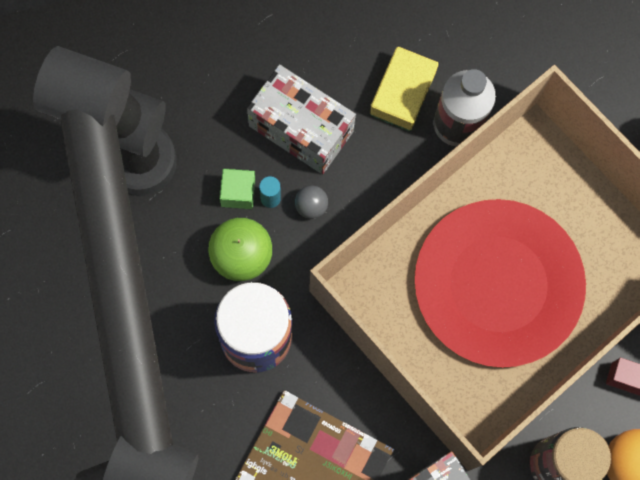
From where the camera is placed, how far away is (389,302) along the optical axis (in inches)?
61.46

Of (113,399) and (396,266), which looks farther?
(396,266)

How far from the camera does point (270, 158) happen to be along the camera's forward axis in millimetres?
1607

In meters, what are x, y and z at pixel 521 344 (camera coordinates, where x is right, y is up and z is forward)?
(0.253, -0.131, 1.540)

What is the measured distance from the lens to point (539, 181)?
1604 mm

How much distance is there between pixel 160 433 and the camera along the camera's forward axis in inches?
47.10

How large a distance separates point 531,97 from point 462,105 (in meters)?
0.111

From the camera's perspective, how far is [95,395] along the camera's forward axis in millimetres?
1528

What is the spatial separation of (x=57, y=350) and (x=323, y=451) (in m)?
0.357

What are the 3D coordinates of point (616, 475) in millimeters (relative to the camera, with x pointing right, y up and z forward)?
(354, -281, 1463)

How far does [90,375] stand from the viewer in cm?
153.4

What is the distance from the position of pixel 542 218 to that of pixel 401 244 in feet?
0.603

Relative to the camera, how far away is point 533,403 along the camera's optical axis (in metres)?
1.534

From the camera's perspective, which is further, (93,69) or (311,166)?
(311,166)

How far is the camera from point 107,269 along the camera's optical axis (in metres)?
1.199

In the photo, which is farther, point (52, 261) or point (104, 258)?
point (52, 261)

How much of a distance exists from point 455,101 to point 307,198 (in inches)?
8.73
